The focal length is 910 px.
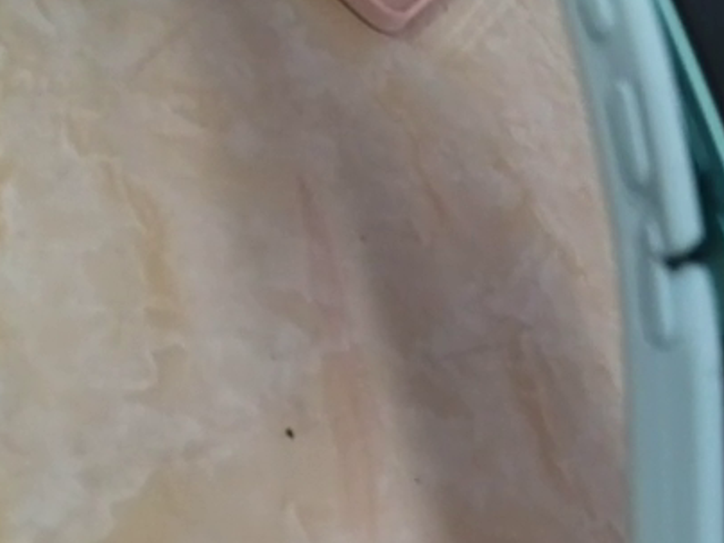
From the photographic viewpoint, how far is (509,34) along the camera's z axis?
1.577 feet

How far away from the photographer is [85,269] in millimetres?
248

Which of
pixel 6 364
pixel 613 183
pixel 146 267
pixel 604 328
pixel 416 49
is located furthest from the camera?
pixel 416 49

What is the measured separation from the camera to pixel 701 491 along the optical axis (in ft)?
0.281

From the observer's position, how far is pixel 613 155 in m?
0.089

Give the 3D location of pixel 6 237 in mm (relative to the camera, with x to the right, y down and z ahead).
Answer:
(-96, -10, 239)

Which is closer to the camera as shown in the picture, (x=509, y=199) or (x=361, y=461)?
(x=361, y=461)

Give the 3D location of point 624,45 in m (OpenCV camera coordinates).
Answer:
(0.026, -0.023, 0.088)

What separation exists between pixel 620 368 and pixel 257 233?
0.168 meters

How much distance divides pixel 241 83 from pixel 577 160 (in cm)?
19.0

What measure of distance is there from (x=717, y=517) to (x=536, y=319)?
0.270 metres

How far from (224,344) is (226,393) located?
0.016 metres

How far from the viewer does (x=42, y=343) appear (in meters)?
0.228

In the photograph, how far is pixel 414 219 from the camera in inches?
13.52

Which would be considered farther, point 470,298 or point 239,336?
point 470,298

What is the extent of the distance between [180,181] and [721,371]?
225 mm

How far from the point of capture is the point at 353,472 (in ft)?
0.861

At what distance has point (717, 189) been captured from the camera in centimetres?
8.3

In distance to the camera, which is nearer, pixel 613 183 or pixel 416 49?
pixel 613 183

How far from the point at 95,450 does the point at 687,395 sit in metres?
0.170

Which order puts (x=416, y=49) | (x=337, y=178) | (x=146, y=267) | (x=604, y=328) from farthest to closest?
1. (x=416, y=49)
2. (x=604, y=328)
3. (x=337, y=178)
4. (x=146, y=267)

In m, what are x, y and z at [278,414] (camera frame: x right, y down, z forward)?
(-0.024, 0.041, 0.259)

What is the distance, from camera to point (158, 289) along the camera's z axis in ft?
0.849
